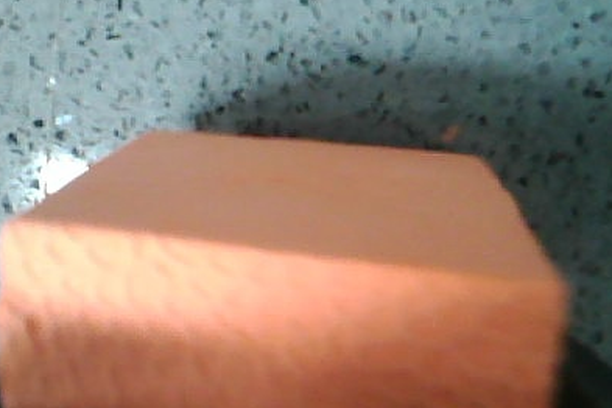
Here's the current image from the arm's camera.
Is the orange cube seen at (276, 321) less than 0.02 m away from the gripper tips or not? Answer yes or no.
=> No.
